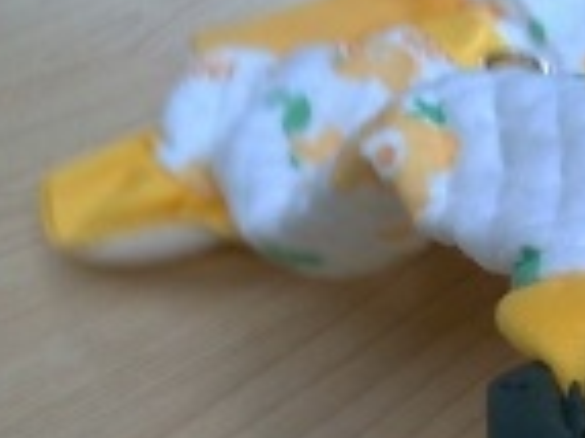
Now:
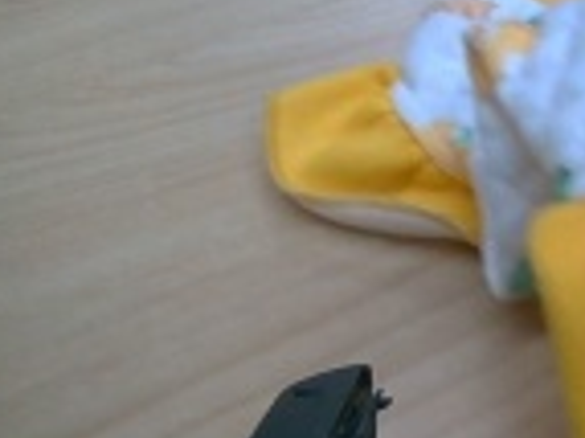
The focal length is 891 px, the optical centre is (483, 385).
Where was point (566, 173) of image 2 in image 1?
moved
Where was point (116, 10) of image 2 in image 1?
out of view
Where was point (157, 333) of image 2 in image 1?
out of view
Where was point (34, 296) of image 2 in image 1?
out of view
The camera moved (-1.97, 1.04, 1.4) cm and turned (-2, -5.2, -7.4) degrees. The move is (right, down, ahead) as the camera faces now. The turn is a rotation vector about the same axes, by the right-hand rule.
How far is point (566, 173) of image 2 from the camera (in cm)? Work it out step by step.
Same point in image 1: it moved, so can't triangulate
Depth ≈ 14.8 cm
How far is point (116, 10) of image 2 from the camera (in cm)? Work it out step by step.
Same point in image 1: out of view, so can't triangulate
Depth ≈ 25.6 cm
